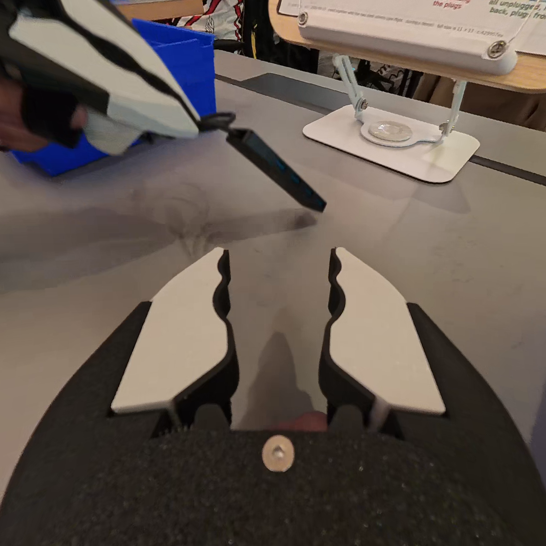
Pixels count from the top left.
**How far does the camera sit from point (301, 85)? Report lengths in centimeters.**
approximately 54.9 centimetres

**How far does the camera sit from point (9, 439)? Report lengths in centimeters.**
approximately 15.7 centimetres

**How far does the camera sit from point (214, 330)? Report lengths in centimeters.**
approximately 8.1 centimetres

**How far does the camera sit from point (177, 196)? Report lengths in centimeters.**
approximately 30.4 centimetres

